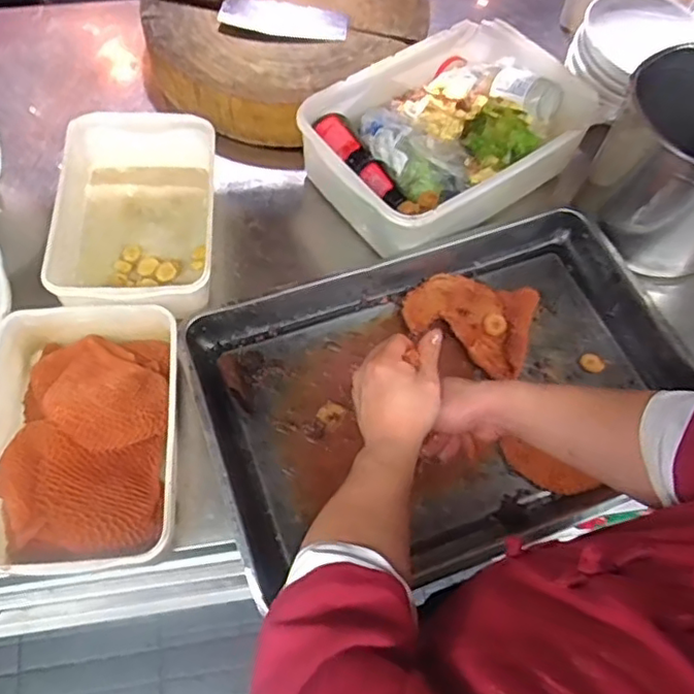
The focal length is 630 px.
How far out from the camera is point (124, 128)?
0.889 meters

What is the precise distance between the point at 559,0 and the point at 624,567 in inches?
44.26

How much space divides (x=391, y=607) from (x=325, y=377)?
17.20 inches

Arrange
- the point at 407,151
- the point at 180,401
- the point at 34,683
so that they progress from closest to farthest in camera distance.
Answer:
the point at 180,401 → the point at 407,151 → the point at 34,683

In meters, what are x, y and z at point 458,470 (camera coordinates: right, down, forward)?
(0.133, 0.148, 0.769)

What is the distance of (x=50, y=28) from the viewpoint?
110.8 centimetres

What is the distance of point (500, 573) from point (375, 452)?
0.152 meters

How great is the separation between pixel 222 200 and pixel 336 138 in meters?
0.196

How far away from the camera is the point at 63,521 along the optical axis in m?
0.651

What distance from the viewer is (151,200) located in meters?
0.925

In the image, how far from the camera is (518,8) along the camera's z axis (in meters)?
1.201

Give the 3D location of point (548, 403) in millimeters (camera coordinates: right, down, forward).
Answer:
(184, 52, 595)

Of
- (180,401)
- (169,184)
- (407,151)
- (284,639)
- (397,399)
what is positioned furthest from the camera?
(169,184)

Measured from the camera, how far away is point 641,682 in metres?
0.243

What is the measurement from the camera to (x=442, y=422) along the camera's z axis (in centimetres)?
63.1

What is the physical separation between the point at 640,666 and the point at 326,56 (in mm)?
948

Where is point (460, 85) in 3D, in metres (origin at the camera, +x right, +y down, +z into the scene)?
(0.182, -0.423, 1.032)

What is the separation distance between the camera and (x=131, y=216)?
90.8 cm

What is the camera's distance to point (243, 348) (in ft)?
2.661

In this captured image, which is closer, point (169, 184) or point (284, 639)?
point (284, 639)

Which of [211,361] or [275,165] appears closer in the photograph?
[211,361]

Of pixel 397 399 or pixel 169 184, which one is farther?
pixel 169 184

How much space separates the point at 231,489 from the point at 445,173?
0.519 m
